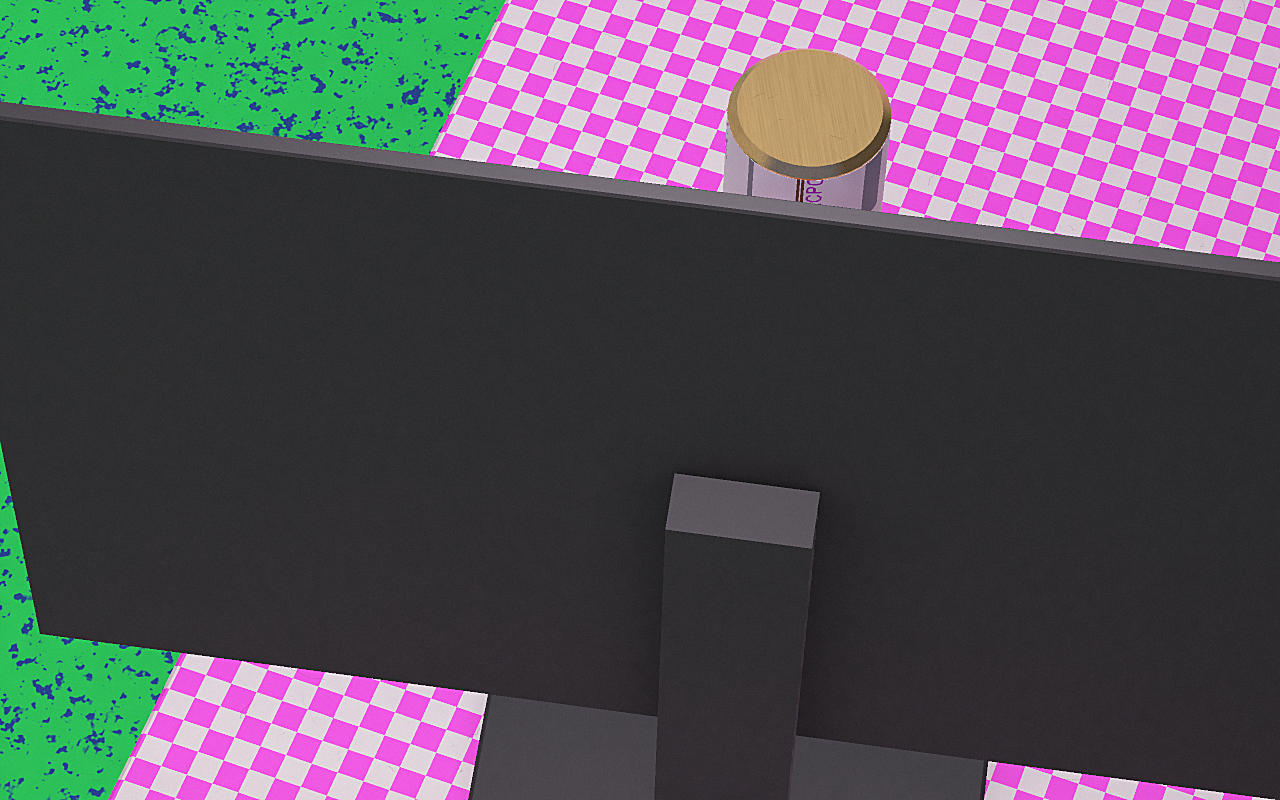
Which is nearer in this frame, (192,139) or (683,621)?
(192,139)

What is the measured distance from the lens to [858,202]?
1.885 metres

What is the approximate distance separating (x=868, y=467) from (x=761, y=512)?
0.044m

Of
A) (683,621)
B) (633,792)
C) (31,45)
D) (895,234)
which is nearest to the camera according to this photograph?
(895,234)

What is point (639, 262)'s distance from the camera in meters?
1.456

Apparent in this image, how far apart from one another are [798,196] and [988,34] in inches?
8.50

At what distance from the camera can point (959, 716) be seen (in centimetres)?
168.8

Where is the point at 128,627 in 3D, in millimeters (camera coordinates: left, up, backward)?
(212, -94, -1726)

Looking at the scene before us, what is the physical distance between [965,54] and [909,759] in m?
0.398

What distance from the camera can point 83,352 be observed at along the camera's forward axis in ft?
5.104

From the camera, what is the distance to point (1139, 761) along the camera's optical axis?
5.569 ft

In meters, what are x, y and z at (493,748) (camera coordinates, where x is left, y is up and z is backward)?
(0.063, -0.151, -1.804)

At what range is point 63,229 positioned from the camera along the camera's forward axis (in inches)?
58.66

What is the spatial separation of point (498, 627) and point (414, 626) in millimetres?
36

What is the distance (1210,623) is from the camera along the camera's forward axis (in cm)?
160.1

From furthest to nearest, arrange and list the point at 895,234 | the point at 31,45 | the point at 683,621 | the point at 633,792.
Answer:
the point at 31,45
the point at 633,792
the point at 683,621
the point at 895,234

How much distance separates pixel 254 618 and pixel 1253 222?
554 mm

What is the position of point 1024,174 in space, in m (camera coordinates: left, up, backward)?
(-0.184, 0.108, -1.992)

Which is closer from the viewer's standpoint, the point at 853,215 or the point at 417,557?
the point at 853,215

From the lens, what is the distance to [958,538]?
5.170 ft

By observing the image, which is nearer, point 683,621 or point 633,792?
point 683,621

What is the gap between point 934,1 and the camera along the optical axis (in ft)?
6.723

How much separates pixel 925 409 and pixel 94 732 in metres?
1.466
